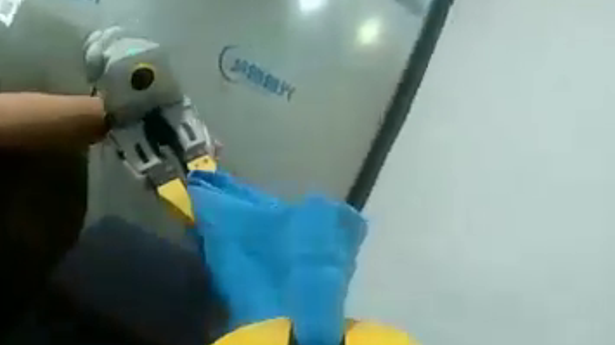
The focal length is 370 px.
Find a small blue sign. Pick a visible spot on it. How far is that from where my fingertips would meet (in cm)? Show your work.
Where the fingertips would meet: at (353, 301), depth: about 12.8 cm
Small blue sign: at (239, 70), depth: about 102.4 cm
Forward = object depth - fingertip depth = 102.4 - 12.8 = 89.6 cm
Right of the fingertips: about -25.0 cm
Down from the fingertips: about -29.2 cm
Straight-line distance = sqrt(forward^2 + right^2 + down^2) = sqrt(89.6^2 + (-25.0)^2 + (-29.2)^2) = 97.5 cm
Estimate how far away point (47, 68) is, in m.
0.844
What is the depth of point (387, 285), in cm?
87.2
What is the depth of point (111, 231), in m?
0.773
